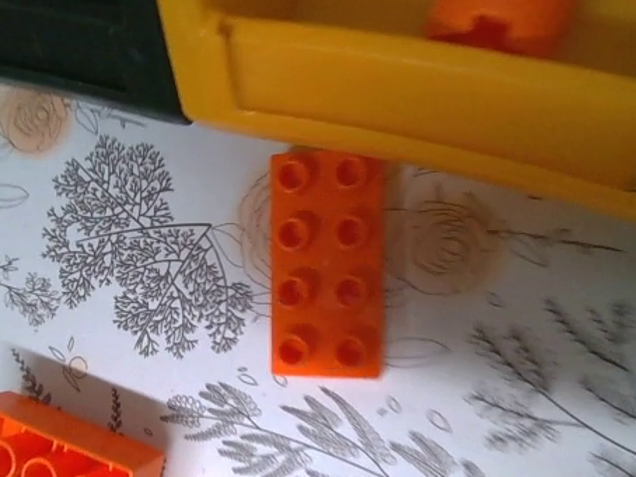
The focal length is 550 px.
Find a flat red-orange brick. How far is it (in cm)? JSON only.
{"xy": [329, 261], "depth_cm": 15.2}
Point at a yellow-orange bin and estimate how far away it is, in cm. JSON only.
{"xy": [432, 104], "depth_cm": 11.4}
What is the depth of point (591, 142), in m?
0.11
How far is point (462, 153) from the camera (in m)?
0.12
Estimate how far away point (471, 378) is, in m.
0.15
